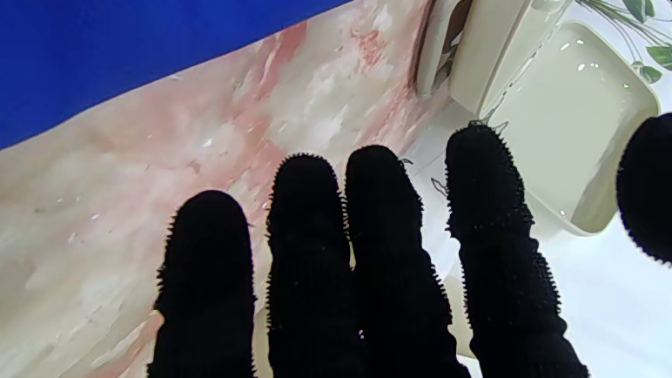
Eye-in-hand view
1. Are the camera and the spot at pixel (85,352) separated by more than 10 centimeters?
yep
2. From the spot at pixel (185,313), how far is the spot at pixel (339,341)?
3.2 centimeters
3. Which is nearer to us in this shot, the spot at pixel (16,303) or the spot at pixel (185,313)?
the spot at pixel (185,313)
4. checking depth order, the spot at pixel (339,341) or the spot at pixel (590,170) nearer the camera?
the spot at pixel (339,341)
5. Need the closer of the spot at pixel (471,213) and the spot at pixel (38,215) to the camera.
the spot at pixel (471,213)
